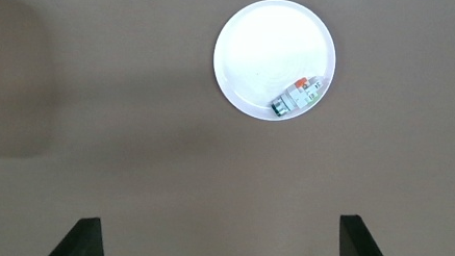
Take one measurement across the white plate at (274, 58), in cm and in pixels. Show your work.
Real size ≈ 18.5 cm
Edges: (213, 60), (335, 60)
Size in the image = 335 - 213 = 122 px
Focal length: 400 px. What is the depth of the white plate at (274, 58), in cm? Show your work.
Distance = focal length * real size / size in the image = 400 * 18.5 / 122 = 60.7 cm
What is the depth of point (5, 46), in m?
0.62
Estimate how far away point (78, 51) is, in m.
0.62
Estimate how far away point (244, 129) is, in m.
0.64
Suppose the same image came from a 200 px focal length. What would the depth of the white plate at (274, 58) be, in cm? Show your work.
Distance = focal length * real size / size in the image = 200 * 18.5 / 122 = 30.3 cm
